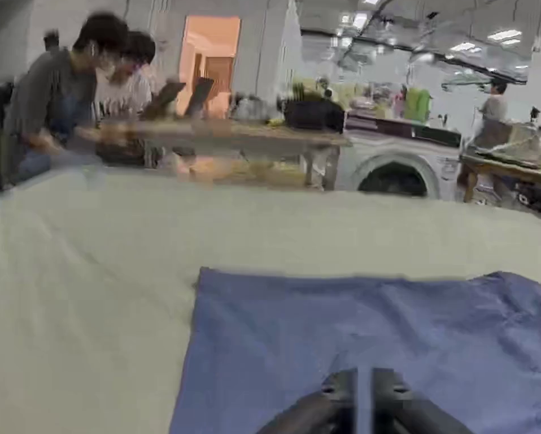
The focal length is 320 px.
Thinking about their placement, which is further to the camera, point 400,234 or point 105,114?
point 105,114

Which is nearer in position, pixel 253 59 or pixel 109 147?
pixel 109 147

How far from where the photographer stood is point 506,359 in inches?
12.74

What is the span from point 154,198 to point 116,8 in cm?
600.7

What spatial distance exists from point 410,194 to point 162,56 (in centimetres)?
588.0

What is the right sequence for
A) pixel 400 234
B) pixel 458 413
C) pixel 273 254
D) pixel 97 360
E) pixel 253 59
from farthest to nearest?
pixel 253 59, pixel 400 234, pixel 273 254, pixel 97 360, pixel 458 413

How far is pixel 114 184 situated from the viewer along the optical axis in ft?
3.171

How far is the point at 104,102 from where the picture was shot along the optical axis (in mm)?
1577

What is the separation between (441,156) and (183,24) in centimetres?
598.0

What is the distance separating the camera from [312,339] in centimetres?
38.5

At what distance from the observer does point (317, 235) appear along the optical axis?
28.36 inches

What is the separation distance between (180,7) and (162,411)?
268.08 inches

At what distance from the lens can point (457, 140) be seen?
1.309 m

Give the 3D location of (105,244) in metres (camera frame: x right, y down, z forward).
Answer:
(-0.324, 0.049, 0.587)

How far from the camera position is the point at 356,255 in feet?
2.072

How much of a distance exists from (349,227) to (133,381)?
60.3cm

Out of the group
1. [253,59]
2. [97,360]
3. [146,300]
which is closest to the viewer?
[97,360]

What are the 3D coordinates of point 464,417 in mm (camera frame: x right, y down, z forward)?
(194, 219, 254)

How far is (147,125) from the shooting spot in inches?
45.72

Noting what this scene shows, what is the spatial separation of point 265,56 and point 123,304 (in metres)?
6.128

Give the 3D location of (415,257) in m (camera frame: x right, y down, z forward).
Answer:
(0.308, 0.087, 0.636)

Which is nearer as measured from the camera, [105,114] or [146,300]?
[146,300]

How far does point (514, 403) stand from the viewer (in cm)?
25.5
